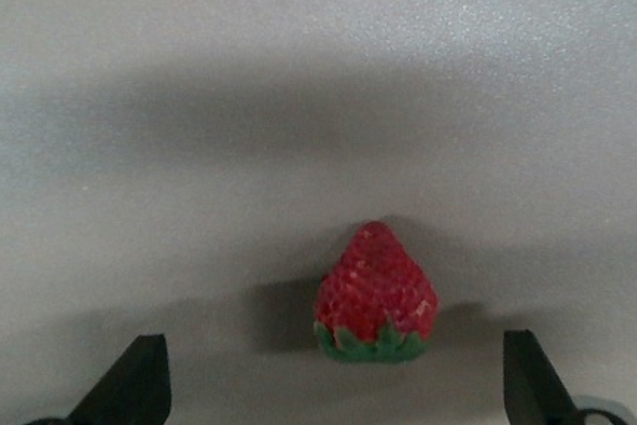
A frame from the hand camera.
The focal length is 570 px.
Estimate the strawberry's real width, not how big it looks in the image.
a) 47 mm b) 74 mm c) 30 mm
c
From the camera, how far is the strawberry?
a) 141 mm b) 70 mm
a
